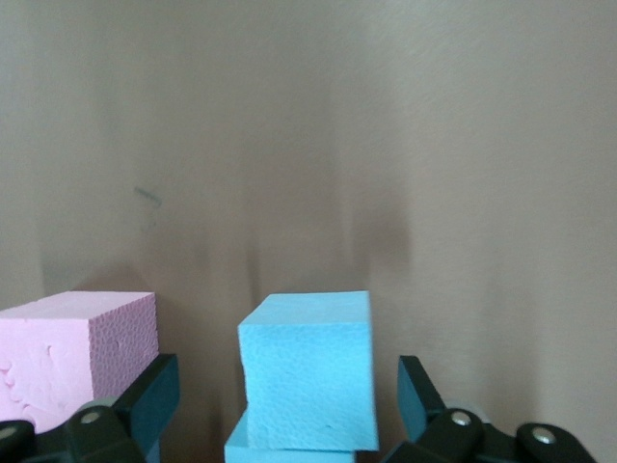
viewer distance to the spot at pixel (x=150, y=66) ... 22.5 cm
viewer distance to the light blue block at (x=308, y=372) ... 16.1 cm
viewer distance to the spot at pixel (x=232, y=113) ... 22.0 cm
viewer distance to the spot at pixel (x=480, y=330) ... 21.1 cm
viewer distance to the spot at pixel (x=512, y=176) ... 20.3 cm
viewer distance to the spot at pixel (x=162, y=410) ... 13.5 cm
